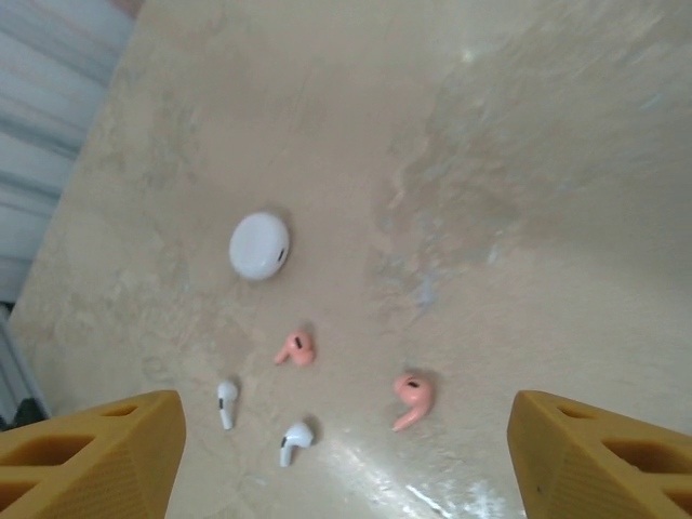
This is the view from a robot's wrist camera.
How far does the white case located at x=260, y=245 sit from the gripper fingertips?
21.8 cm

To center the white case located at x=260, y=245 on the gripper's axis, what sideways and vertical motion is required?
left by 6.2 cm, down by 5.5 cm

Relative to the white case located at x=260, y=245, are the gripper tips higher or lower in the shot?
lower

